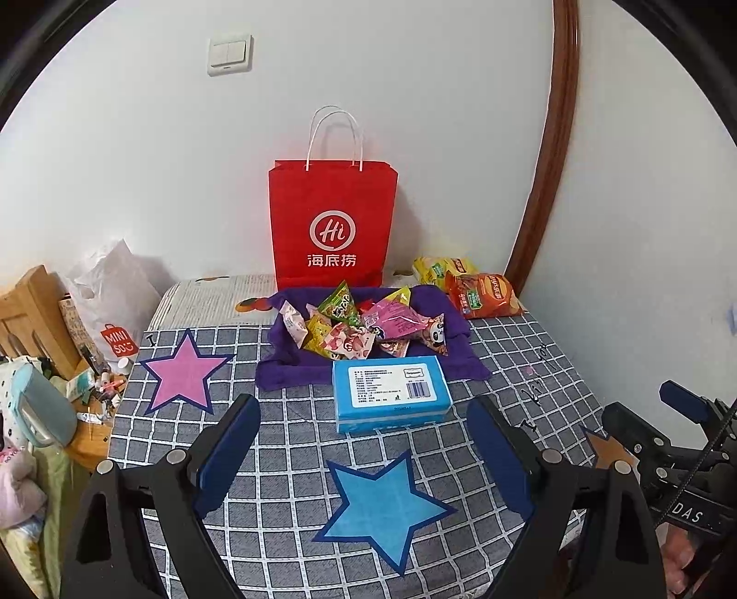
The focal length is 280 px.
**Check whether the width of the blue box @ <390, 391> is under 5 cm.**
No.

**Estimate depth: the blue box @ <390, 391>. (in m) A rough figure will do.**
0.36

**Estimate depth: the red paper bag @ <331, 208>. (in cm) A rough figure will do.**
47

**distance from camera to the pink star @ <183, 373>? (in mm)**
404

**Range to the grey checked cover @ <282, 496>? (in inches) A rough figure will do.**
11

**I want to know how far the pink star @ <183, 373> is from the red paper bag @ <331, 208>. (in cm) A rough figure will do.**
39

